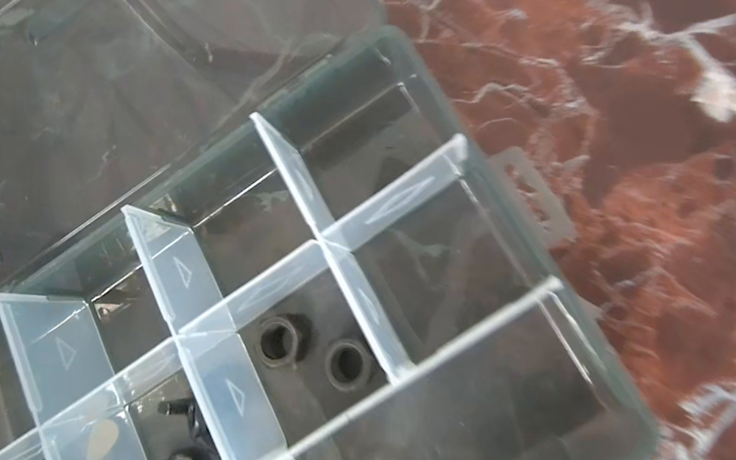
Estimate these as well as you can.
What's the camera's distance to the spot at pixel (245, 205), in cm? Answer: about 28.0 cm
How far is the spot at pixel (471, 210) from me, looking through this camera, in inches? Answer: about 9.8 in
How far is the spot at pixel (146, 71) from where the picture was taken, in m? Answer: about 0.310 m
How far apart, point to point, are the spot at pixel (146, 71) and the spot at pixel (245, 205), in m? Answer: about 0.109 m
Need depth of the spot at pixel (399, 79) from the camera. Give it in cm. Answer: about 26.3 cm
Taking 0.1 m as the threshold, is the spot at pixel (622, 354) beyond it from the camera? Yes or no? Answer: yes
